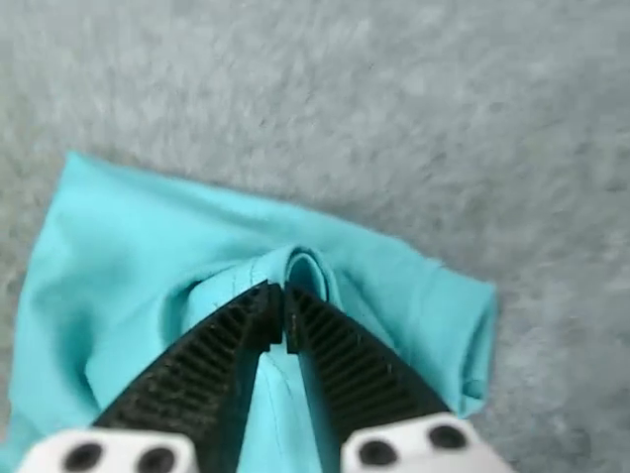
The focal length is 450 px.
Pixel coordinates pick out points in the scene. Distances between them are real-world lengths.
### How long would a straight line from the spot at (x=456, y=189) to the spot at (x=500, y=402) be?
About 3.4 in.

### Please tell me the depth of the spot at (x=500, y=402) as seen from the camera.
About 7.0 in.

### How much distance separates the camera from the spot at (x=505, y=87)?
About 6.4 in.

